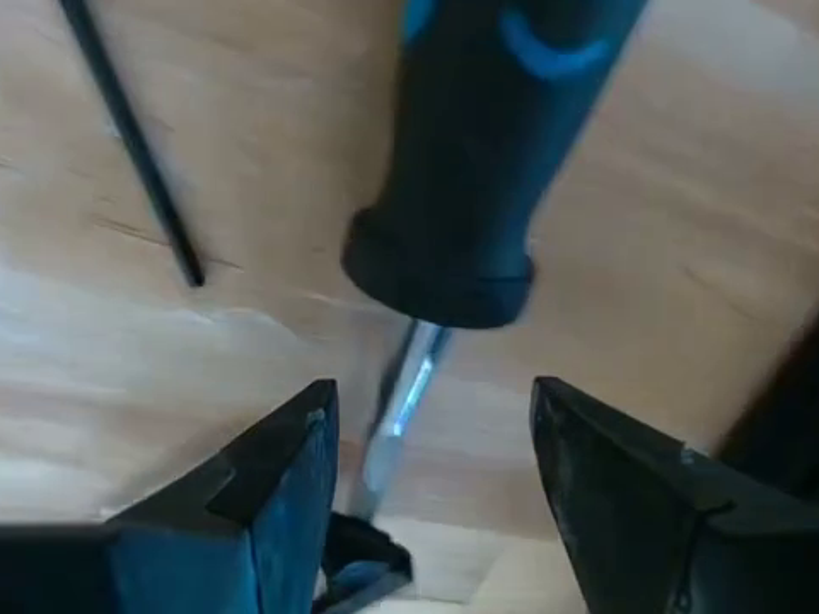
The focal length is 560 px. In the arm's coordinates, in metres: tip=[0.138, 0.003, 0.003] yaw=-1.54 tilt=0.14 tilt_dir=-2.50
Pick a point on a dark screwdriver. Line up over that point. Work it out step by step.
Dark screwdriver: pixel (505, 127)
Going straight down, the gripper lands at: (434, 361)
Error right in the picture ≈ 0.006 m
Error up in the picture ≈ 0.052 m
Picture right, in the arm's axes = (cos(yaw), sin(yaw)) = (cos(-1.54), sin(-1.54)) = (0.031, -1.000)
Picture up, in the arm's axes = (-sin(yaw), cos(yaw)) = (1.000, 0.031)
Move = error right × picture right + error up × picture up = 0.006 × (0.031, -1.000) + 0.052 × (1.000, 0.031) = (0.052, -0.004) m
Goal = tip + move = (0.138, 0.003) + (0.052, -0.004) = (0.190, -0.001) m
Length of the move = √(0.052² + (-0.004)²) = 0.052 m
Already lined up (within 0.02 m)? 0.052 ≥ 0.02, so no
